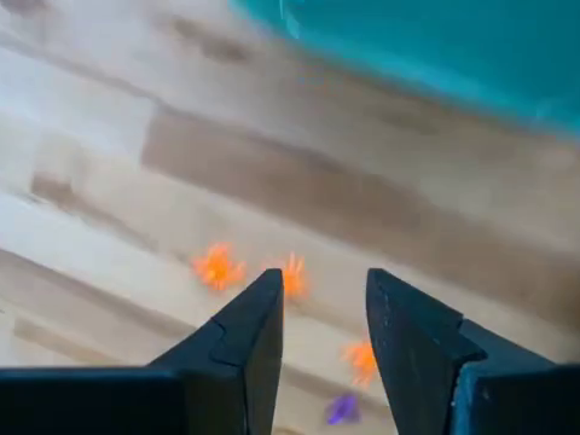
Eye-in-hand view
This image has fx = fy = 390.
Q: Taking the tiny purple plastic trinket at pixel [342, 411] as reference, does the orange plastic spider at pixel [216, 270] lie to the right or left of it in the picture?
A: Left.
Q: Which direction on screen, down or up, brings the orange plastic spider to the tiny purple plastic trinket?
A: Down.
